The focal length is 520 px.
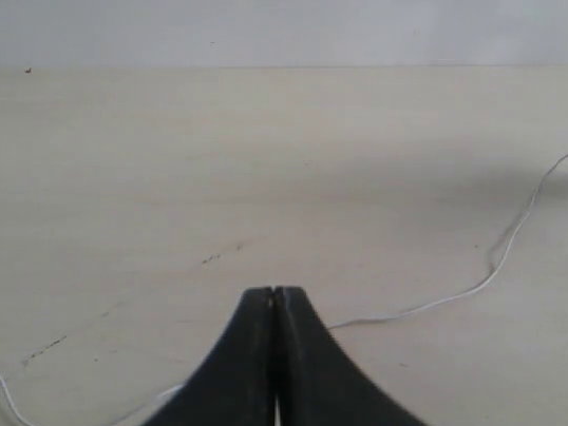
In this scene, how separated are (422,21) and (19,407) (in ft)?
1.938

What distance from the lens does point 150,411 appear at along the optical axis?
0.290 meters

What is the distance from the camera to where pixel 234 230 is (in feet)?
1.349

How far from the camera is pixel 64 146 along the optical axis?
0.504 m

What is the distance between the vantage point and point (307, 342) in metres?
0.091

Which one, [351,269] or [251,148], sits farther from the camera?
[251,148]

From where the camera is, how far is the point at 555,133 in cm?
54.4

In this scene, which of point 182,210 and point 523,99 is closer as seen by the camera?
point 182,210

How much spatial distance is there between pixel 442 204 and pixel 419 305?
121mm

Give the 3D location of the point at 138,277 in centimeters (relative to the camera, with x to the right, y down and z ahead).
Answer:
(-10.3, 4.6, 36.8)

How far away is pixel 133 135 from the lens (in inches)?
20.62

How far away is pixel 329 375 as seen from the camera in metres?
0.081

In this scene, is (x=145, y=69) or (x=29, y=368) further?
(x=145, y=69)

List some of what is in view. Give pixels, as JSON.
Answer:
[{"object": "white earphone cable", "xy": [504, 258]}]

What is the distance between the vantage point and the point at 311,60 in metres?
0.670

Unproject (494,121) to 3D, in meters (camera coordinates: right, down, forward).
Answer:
(0.225, -0.098, 0.562)

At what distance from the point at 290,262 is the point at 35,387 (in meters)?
0.181

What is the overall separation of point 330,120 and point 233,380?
497 mm
